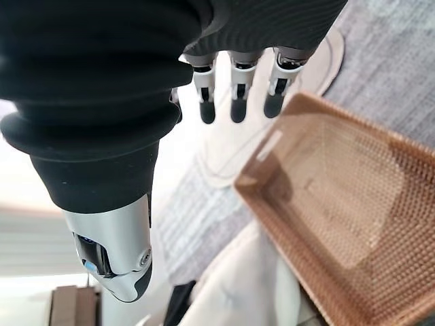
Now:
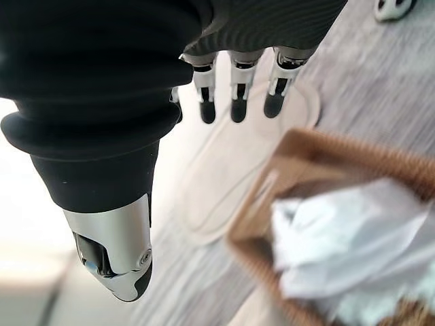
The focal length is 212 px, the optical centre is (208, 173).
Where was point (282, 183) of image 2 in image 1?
[284, 141]
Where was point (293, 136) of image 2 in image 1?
[297, 99]
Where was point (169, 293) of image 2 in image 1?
[193, 222]
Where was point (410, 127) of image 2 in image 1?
[422, 88]
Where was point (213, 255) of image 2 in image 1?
[228, 196]
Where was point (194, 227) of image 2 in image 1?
[213, 173]
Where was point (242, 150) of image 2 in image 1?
[260, 102]
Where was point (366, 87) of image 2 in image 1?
[392, 39]
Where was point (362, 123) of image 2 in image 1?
[379, 80]
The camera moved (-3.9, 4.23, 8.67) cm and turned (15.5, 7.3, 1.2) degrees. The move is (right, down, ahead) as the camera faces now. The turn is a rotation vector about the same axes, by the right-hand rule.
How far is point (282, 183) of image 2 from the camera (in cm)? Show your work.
Same point in image 1: (284, 141)
Lens distortion: small
With the camera's turn undone = (284, 141) rotated by (-15.5, -7.3, -1.2) degrees = (254, 198)
Shift in x = 254 - 282 = -28 px
Pixels from centre = 254 - 208 = 46 px
Depth = (focal length × move right - pixels from centre × move ahead) / shift = (212 × (-3.9) - 46 × 8.67) / (-28) = (-826.8 - 398.82) / (-28) = -1225.62 / (-28) = 43.8 cm
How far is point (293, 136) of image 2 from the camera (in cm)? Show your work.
Same point in image 1: (297, 99)
Lens distortion: small
With the camera's turn undone = (297, 99) rotated by (-15.5, -7.3, -1.2) degrees = (262, 160)
Shift in x = 262 - 293 = -31 px
Pixels from centre = 262 - 208 = 54 px
Depth = (focal length × move right - pixels from centre × move ahead) / shift = (212 × (-3.9) - 54 × 8.67) / (-31) = (-826.8 - 468.18) / (-31) = -1294.98 / (-31) = 41.8 cm
